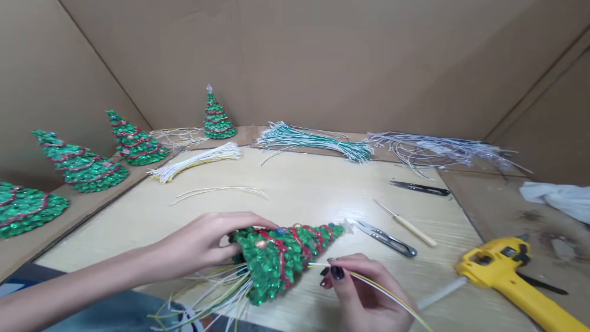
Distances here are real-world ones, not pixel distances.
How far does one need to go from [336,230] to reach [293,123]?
477 millimetres

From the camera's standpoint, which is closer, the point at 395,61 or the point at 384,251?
the point at 384,251

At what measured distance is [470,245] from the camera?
0.306 m

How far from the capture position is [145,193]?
14.81 inches

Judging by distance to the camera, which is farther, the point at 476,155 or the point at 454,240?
the point at 476,155

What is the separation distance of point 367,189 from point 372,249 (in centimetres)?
15.6

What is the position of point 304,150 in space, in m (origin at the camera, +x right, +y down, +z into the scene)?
(0.023, -0.057, 0.518)

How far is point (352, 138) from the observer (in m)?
0.586

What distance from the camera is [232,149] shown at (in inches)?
19.79

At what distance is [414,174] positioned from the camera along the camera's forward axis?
0.447 m

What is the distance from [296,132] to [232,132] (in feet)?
0.681

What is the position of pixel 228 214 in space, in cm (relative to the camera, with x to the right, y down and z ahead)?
(-7.7, 7.4, 20.9)

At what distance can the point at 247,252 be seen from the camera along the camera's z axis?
0.189m

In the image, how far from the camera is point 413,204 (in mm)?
366

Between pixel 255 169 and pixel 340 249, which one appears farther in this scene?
pixel 255 169

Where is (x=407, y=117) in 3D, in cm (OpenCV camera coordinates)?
(35.0, -20.4, 60.9)

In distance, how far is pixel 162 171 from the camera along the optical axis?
410 mm

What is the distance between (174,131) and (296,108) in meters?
0.426

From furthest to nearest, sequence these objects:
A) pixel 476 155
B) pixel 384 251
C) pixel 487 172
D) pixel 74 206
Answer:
pixel 476 155
pixel 487 172
pixel 74 206
pixel 384 251

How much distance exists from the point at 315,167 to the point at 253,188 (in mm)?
165

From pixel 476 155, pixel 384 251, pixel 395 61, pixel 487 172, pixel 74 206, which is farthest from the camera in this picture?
pixel 395 61

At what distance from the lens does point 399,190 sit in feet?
1.305

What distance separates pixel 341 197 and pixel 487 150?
454 millimetres
